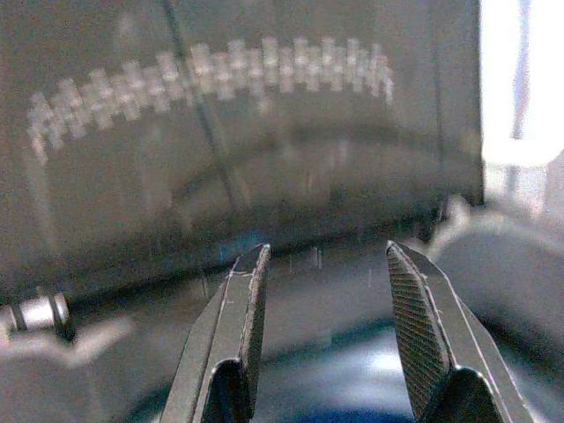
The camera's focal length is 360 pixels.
Work out how far the lid at (263,132) is from the camera's viewpoint. (Unit: cm)
27
Work out how far the surface at (85,356) is from the camera's viewpoint. (Unit: cm)
26
Work out how far the surface at (134,266) is from the camera's viewpoint. (Unit: cm)
28
Work out how far the surface at (432,410) is from the camera's viewpoint. (Unit: cm)
8
Work out how far the surface at (204,109) is from the camera's viewpoint. (Unit: cm)
26
Work out how far the surface at (226,329) is from the camera's viewpoint. (Unit: cm)
7
Tell me how far into the scene the surface at (105,278) sits, measured from the camera. (Unit: cm)
27
Measure how far the surface at (134,266) and the lid at (263,132) are from each other. (Unit: cm)
14
